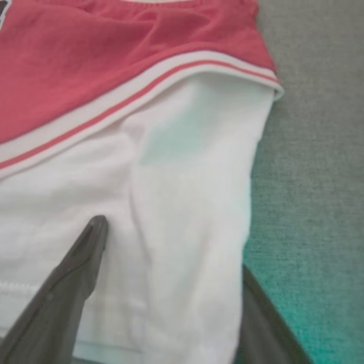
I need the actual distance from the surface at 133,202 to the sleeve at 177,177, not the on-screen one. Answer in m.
Approximately 0.020 m.
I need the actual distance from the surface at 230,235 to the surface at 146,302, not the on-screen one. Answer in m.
Approximately 0.039 m.
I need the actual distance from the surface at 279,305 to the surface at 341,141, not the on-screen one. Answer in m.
Approximately 0.075 m.
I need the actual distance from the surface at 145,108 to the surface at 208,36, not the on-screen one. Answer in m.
Approximately 0.057 m.
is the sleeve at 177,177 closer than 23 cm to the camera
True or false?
true
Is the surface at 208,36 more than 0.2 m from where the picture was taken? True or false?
false
